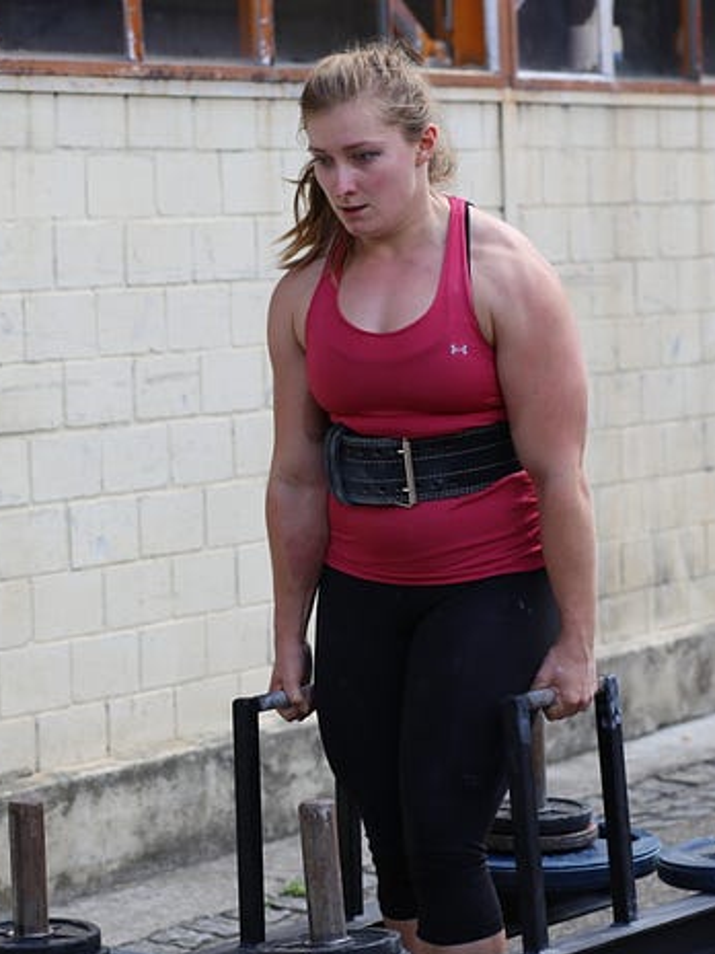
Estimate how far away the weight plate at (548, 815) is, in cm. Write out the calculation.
Edge pixels: (492, 823), (595, 823)
Actual size ≈ 22.9 cm
Apparent size = 595 - 492 = 103 px
Focal length ≈ 4620 px
Distance = focal length * actual size / apparent size = 4620 * 22.9 / 103 = 1027.2 cm
